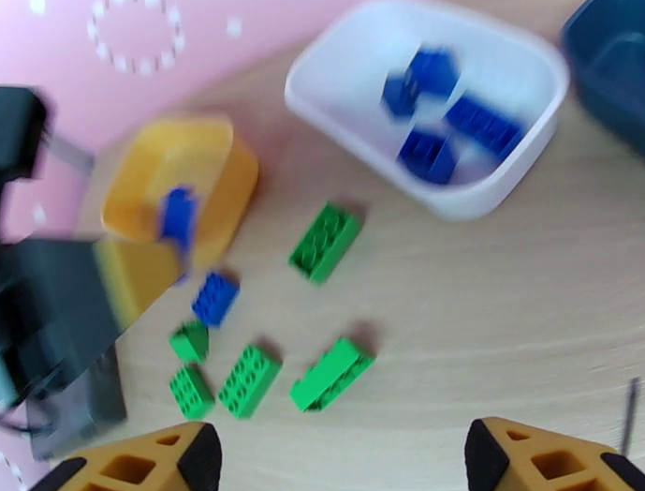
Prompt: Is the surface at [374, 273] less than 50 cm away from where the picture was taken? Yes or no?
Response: Yes

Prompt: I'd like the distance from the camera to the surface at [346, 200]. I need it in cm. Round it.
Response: 36 cm

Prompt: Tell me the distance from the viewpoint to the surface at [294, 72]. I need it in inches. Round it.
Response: 14 in

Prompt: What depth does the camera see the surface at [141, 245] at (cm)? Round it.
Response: 15 cm

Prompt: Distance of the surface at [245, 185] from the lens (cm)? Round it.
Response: 40 cm

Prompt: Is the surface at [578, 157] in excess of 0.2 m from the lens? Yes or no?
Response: Yes

